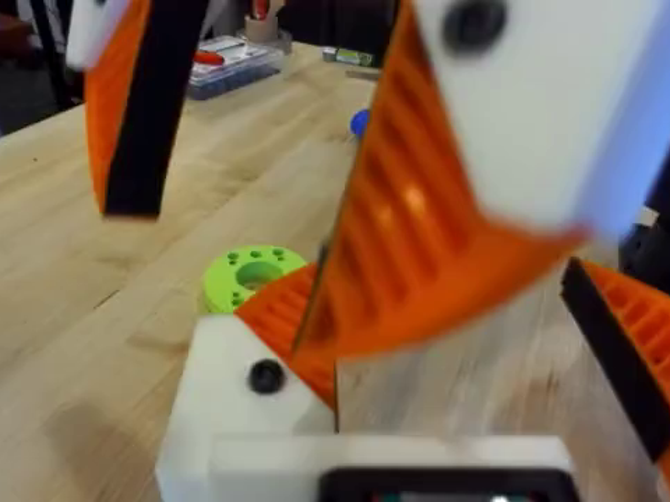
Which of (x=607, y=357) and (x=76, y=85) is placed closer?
(x=607, y=357)

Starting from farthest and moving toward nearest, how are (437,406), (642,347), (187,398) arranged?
(437,406)
(642,347)
(187,398)

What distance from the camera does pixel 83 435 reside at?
31.3 centimetres

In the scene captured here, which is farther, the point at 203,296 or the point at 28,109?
the point at 28,109

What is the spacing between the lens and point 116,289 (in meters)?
0.420

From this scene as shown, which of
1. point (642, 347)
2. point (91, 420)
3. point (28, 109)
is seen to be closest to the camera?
point (642, 347)

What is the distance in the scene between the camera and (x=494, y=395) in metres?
0.361

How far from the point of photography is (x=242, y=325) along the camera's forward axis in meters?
0.116

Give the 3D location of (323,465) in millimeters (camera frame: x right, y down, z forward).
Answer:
(-2, 34, 81)

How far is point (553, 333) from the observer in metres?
0.415

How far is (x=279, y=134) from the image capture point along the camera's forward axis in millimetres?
679

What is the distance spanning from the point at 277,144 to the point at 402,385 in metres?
0.395

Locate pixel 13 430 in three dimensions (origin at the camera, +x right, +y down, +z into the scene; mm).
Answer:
(-200, 111, 312)

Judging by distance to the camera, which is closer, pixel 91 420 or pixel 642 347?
pixel 642 347

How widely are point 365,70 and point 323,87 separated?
0.119 metres

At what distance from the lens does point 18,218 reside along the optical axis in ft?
1.609

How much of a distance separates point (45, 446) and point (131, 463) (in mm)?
56

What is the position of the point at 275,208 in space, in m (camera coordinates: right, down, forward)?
(-0.062, -0.045, 0.534)

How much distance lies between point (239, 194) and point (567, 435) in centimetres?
38.3

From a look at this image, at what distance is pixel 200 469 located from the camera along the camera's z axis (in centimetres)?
8.8

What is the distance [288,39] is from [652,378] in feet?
3.147

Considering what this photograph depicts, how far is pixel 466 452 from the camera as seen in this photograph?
0.266 ft

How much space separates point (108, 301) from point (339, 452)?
0.374 meters
